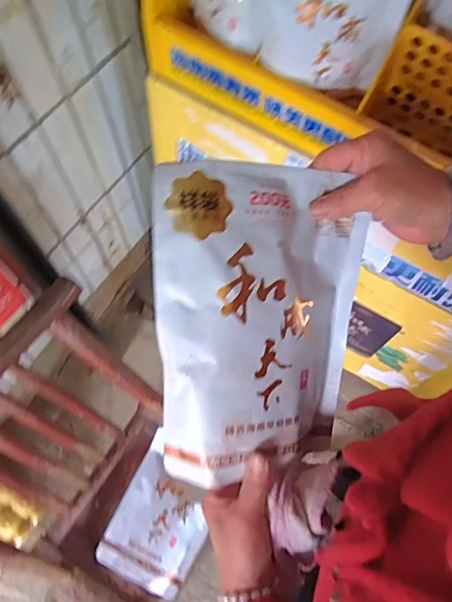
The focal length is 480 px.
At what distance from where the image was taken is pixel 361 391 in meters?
1.251

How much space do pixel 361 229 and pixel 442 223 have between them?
68 mm

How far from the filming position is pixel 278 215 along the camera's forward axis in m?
0.366

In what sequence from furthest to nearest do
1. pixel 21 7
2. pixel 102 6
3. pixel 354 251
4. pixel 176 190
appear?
pixel 102 6, pixel 21 7, pixel 354 251, pixel 176 190

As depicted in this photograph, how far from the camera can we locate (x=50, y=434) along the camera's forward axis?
2.489 ft

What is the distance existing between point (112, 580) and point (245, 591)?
0.593 meters

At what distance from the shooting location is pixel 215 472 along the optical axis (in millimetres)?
375

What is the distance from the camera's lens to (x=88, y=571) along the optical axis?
860 mm

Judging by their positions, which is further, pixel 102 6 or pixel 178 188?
pixel 102 6

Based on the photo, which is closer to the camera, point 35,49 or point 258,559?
point 258,559

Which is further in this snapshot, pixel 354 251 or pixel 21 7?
pixel 21 7

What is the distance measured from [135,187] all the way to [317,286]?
77.3 centimetres

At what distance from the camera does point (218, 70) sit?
667 mm

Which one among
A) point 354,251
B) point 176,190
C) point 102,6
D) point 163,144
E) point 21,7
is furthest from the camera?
point 163,144

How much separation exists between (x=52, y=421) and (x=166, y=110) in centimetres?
54.2

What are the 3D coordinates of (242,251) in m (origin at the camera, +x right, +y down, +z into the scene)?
(0.013, -0.037, 0.358)

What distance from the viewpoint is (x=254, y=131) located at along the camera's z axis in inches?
28.78

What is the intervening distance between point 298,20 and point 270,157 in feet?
0.714

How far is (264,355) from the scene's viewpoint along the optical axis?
373 millimetres

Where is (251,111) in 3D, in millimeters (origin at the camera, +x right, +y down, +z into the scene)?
(39, -271, 693)

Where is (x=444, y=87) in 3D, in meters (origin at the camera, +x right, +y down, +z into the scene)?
(0.279, -0.271, 0.599)

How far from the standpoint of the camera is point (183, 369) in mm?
369

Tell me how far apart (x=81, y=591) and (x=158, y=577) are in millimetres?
135
